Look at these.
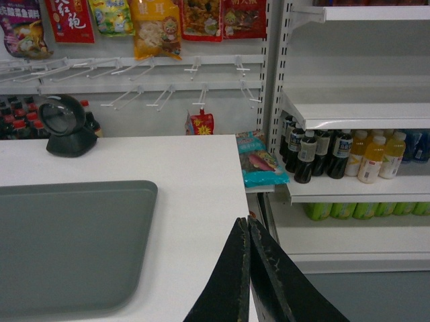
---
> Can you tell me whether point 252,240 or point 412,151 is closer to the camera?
Measured from the camera, the closer of point 252,240 and point 412,151 is point 252,240.
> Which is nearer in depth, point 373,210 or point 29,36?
Of point 373,210 and point 29,36, nearest the camera position is point 29,36.
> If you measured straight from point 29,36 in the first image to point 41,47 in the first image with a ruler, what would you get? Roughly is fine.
A straight line from point 29,36 in the first image to point 41,47 in the first image would be 5 cm long.
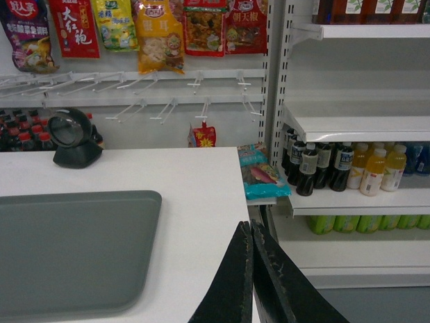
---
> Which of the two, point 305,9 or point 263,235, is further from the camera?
Depth comparison of point 305,9 and point 263,235: the farther is point 305,9.
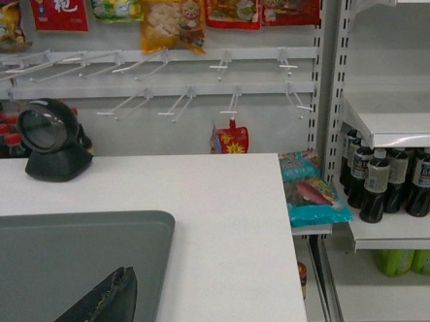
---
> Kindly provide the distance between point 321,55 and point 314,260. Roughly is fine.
A string stretched from point 321,55 to point 314,260 would measure 67 cm.
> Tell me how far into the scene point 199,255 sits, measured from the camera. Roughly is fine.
From the look of it, point 199,255 is 49 cm from the camera.
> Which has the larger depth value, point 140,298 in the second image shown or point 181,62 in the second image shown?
Of point 140,298 in the second image shown and point 181,62 in the second image shown, the more remote from the camera is point 181,62 in the second image shown.
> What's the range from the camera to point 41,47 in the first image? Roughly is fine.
The scene depth at point 41,47 in the first image is 91 cm.
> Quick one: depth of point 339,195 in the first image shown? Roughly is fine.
Seen from the camera, point 339,195 in the first image shown lies at a depth of 97 cm.
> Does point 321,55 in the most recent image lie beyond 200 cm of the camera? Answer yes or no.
No.
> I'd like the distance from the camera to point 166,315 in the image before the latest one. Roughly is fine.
In camera coordinates, point 166,315 in the image before the latest one has a depth of 33 cm.
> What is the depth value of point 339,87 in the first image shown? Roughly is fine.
Measured from the camera, point 339,87 in the first image shown is 109 cm away.
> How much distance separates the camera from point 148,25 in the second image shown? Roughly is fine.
From where the picture was taken, point 148,25 in the second image shown is about 95 cm away.
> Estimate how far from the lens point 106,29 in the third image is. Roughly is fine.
The camera is separated from point 106,29 in the third image by 110 cm.
